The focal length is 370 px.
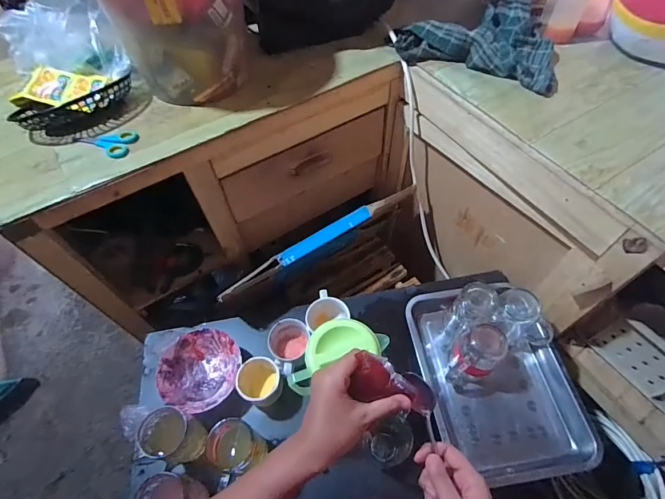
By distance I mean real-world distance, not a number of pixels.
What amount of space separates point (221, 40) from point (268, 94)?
11.9 cm

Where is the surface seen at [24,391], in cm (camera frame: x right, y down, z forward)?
(-130.9, 60.6, 154.8)

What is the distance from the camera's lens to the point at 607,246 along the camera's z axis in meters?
0.561

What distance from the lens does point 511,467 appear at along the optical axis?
23.50 inches

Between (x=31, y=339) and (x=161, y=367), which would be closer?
(x=161, y=367)

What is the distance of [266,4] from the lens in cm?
74.2

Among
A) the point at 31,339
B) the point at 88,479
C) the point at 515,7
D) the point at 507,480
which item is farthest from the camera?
the point at 31,339

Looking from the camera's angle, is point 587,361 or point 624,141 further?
point 587,361

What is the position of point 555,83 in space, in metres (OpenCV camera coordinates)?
(0.418, -0.311, 0.700)

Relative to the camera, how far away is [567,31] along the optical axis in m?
0.783

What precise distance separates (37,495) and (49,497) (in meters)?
0.038

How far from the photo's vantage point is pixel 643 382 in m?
0.683

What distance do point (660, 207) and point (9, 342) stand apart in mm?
2329

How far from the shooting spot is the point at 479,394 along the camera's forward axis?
680mm

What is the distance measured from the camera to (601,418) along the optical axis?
30.60 inches

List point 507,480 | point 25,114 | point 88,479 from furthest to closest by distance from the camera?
1. point 88,479
2. point 25,114
3. point 507,480

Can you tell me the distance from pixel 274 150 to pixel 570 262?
0.599 meters

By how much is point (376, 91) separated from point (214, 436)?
0.735 metres

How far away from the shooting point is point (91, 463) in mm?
1382

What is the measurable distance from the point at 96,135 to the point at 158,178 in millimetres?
153

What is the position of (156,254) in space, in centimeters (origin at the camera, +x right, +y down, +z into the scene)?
(-42.7, 1.4, 89.5)

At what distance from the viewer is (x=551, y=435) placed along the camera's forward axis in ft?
2.090

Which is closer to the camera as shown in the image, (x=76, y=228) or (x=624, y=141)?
(x=624, y=141)
